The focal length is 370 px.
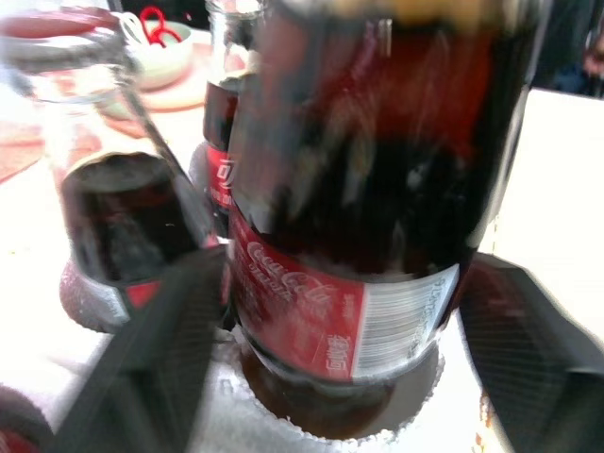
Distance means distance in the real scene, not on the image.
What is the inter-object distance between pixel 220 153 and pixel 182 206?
6.8 centimetres

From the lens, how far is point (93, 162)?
108mm

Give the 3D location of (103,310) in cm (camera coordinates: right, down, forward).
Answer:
(-7.0, 2.9, 13.0)

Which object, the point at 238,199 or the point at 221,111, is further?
the point at 221,111

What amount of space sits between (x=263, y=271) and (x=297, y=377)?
0.03m

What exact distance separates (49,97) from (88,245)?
4.7 centimetres

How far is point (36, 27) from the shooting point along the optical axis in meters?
0.09

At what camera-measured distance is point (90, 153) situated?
0.347 feet

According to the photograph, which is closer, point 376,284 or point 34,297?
point 376,284

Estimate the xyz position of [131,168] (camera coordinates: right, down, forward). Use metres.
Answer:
(-0.051, -0.018, 0.112)

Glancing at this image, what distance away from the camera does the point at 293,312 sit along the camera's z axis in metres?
0.08

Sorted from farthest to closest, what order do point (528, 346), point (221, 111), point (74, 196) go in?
1. point (221, 111)
2. point (74, 196)
3. point (528, 346)

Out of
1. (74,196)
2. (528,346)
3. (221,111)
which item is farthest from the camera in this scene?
(221,111)

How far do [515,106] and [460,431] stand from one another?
0.282 feet

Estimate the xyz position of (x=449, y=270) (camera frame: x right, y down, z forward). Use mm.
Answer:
(28, 8, 71)

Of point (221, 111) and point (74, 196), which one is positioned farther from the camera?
point (221, 111)

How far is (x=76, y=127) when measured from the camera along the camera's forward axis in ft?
0.33

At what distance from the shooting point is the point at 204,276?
3.25 inches

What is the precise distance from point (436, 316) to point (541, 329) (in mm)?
19

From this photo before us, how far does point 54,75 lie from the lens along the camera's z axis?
0.09 m

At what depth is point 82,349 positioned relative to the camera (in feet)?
0.40

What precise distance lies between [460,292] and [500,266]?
0.034ft

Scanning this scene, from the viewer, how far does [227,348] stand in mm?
121
